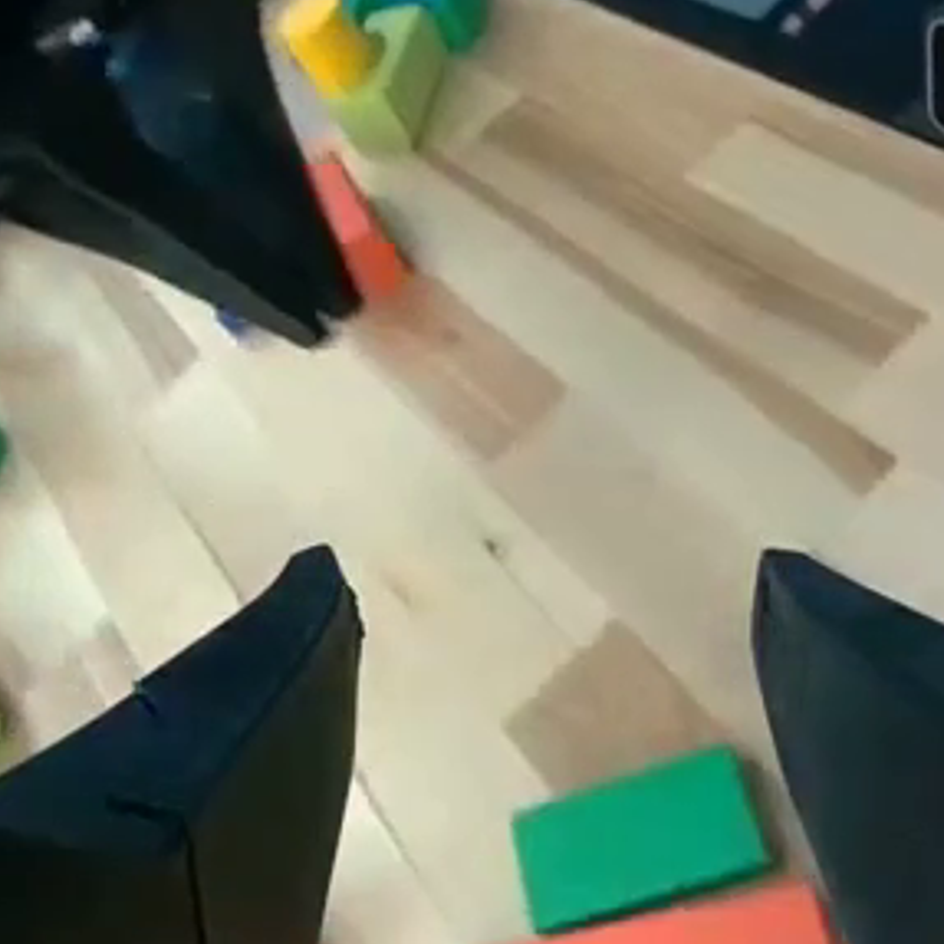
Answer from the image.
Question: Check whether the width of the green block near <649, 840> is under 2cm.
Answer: No.

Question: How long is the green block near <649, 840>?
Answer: 5.9cm.

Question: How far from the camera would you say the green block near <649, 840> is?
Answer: About 25.8cm from the camera.

